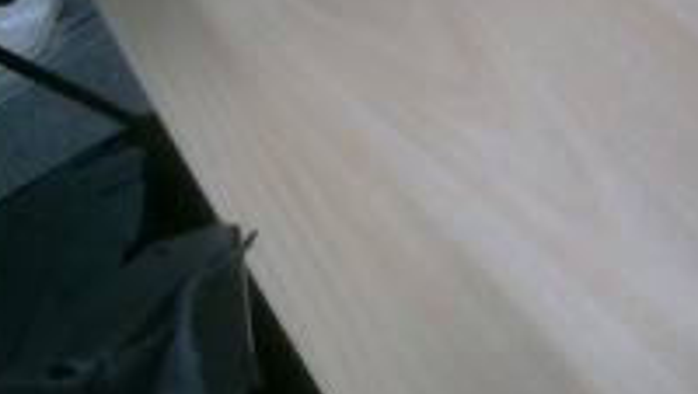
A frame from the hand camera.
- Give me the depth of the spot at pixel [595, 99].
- 161mm
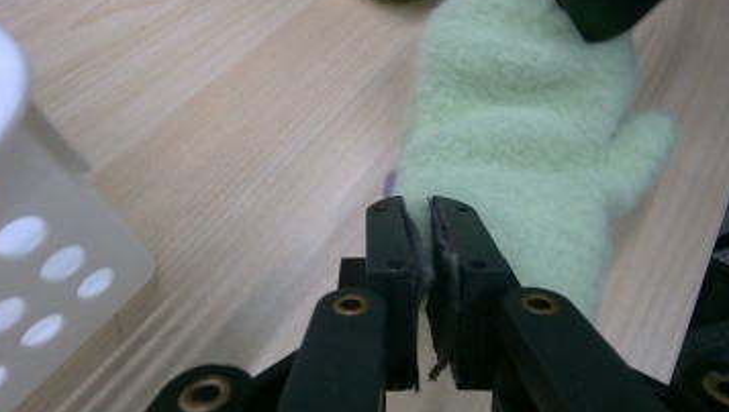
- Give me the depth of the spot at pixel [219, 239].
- 146mm
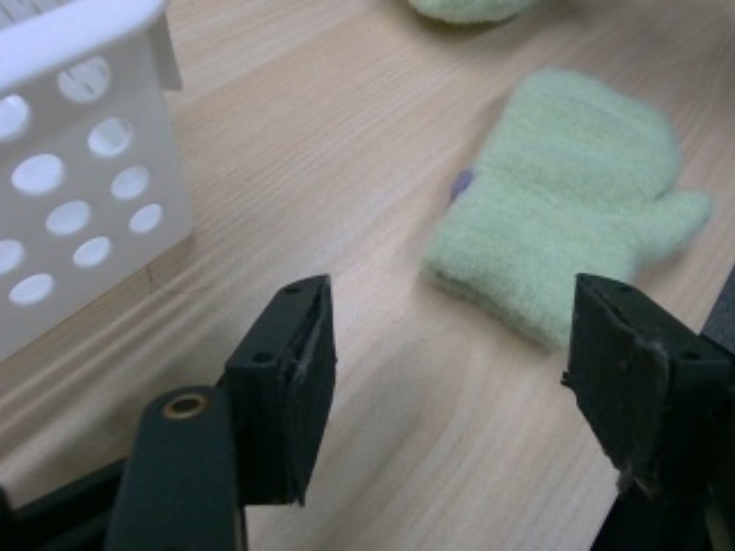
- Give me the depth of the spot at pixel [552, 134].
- 178mm
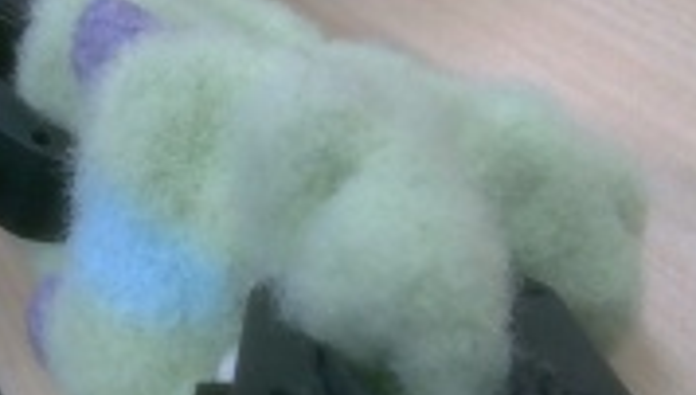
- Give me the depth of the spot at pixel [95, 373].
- 114mm
